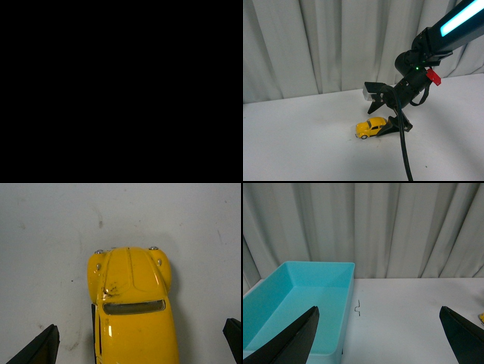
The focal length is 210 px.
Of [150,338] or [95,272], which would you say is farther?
[95,272]

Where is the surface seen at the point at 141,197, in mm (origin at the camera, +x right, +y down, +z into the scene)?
(16, -58, 160)

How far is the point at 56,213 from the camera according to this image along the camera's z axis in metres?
0.154

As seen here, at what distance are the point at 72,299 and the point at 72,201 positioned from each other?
0.243ft

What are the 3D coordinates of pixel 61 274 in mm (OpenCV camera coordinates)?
(-41, 1, 141)

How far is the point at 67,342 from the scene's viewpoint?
130 millimetres

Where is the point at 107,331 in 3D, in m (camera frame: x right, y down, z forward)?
(-0.006, 0.027, 0.095)

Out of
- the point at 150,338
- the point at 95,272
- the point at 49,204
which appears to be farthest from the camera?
the point at 49,204

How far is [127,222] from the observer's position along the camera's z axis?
0.154 meters

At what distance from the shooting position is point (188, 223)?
0.511 ft

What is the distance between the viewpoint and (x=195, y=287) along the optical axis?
0.143 metres

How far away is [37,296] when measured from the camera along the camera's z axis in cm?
13.7

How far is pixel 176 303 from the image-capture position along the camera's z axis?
0.457 feet

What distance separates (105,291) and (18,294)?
2.78 inches

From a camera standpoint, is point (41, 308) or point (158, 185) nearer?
point (41, 308)

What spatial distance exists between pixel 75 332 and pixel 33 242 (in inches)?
2.77

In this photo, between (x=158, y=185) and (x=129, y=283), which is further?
(x=158, y=185)

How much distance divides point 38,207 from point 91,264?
74mm

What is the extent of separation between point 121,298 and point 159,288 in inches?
0.79

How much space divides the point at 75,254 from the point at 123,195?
0.059 m

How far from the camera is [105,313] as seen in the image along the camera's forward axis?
0.321 ft

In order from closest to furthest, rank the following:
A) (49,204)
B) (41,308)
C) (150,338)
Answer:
1. (150,338)
2. (41,308)
3. (49,204)

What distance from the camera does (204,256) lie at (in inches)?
5.87
